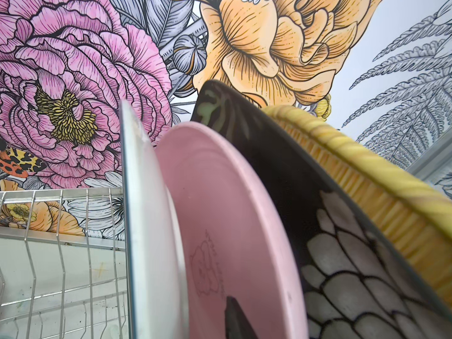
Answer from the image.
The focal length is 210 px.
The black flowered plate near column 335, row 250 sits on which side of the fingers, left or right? right
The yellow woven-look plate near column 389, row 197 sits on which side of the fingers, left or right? right
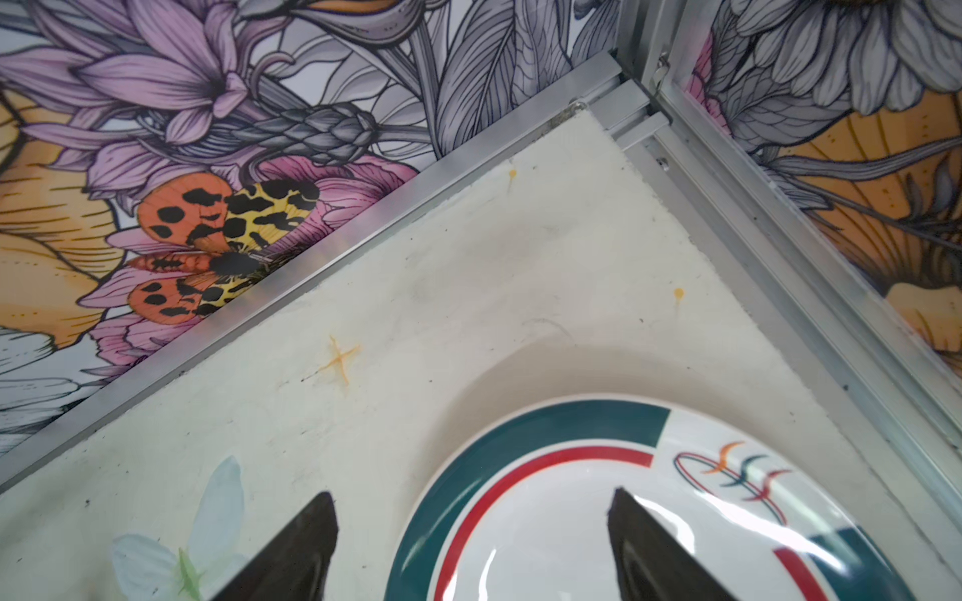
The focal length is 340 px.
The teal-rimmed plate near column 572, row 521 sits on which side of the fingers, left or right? right
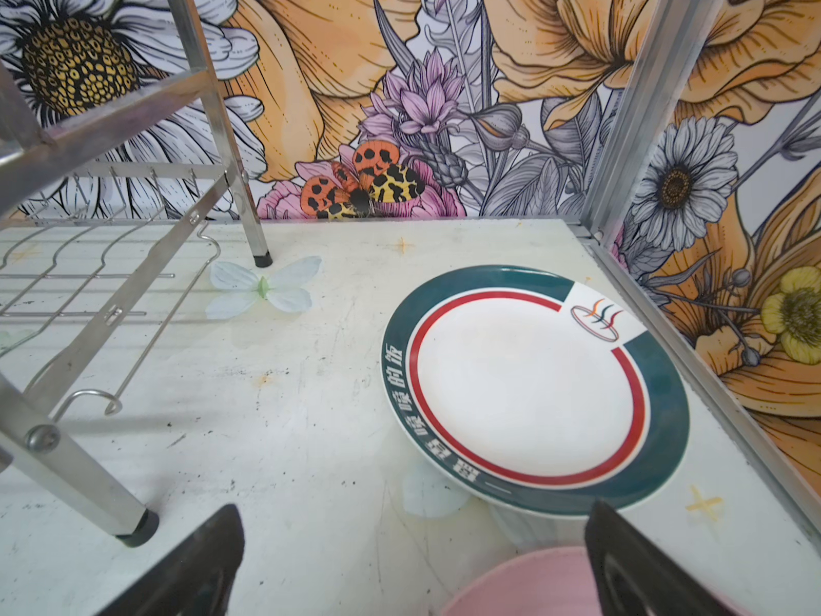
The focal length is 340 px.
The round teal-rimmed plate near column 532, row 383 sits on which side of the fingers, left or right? right
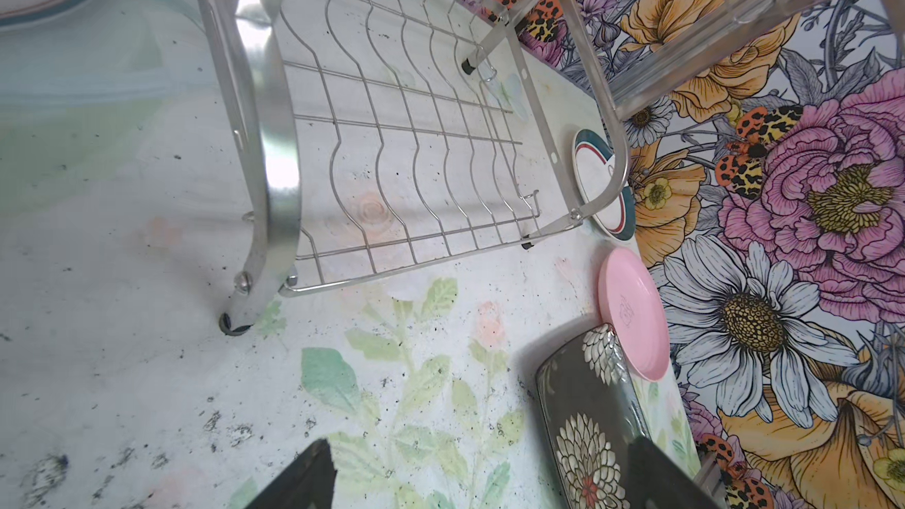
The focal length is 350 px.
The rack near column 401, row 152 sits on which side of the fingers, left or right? left
